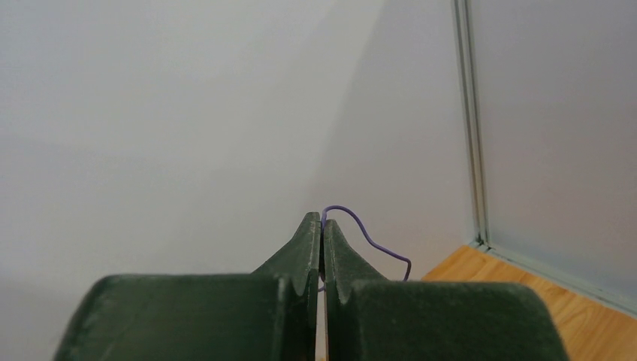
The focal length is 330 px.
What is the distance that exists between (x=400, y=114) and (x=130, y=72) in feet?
1.740

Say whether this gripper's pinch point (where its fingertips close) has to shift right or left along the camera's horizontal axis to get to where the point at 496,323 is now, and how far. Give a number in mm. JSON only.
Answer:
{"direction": "right", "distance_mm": 18}

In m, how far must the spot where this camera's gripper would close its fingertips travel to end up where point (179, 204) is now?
0.450

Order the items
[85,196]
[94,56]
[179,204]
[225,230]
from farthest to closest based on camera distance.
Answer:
[225,230] > [179,204] > [85,196] > [94,56]

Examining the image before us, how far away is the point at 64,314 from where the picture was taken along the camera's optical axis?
1.579ft

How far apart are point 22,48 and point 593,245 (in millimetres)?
1102

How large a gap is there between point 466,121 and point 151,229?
2.549ft

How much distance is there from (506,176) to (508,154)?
6.6 centimetres

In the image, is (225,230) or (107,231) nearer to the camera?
(107,231)

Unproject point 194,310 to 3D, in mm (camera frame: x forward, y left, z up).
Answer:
(32, 13, -13)

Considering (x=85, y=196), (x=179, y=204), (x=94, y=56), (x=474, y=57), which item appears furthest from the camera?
(x=474, y=57)

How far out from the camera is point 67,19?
0.407 metres

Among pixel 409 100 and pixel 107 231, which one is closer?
pixel 107 231

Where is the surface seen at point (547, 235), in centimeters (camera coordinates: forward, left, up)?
(83.3, -57.9, -13.3)

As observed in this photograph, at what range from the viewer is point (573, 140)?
0.684 m

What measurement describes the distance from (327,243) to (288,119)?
0.511 meters

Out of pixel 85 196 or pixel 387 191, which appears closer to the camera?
pixel 85 196

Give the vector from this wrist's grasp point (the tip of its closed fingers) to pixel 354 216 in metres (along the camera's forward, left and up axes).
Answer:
(0.582, -0.070, -0.054)

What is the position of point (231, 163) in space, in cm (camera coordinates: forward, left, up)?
(56.0, 16.0, 3.5)

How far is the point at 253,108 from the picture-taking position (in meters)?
0.558

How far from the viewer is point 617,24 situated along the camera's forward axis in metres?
0.550

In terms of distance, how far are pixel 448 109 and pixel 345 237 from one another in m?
0.415

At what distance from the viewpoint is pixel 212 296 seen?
0.109ft

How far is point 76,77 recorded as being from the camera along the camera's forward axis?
424 mm

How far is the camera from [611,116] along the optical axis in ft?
2.007

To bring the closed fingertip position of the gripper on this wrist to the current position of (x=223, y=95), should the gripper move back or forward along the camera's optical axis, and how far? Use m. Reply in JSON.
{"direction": "forward", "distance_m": 0.378}

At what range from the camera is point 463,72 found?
809 mm
